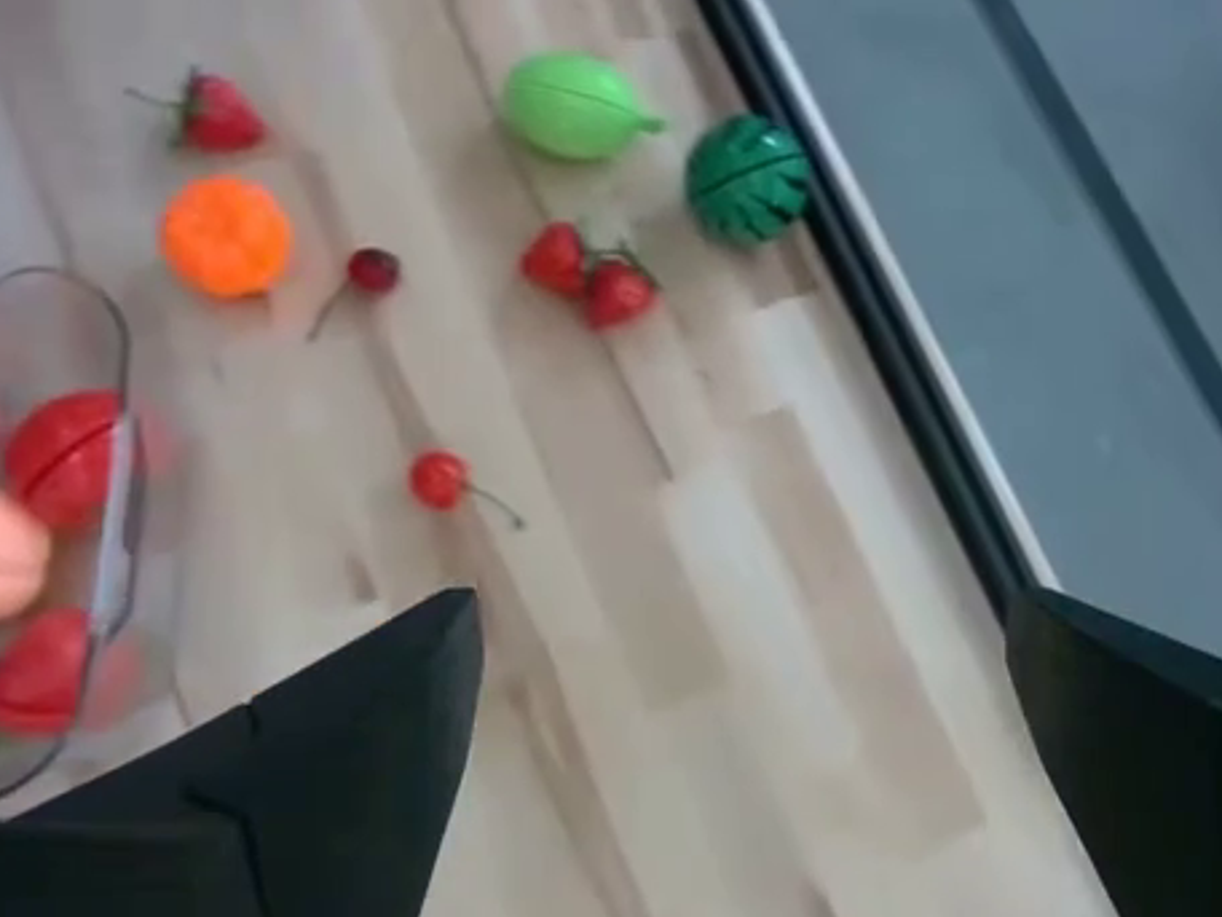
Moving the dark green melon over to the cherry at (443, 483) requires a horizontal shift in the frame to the left.
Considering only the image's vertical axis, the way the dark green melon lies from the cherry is up.
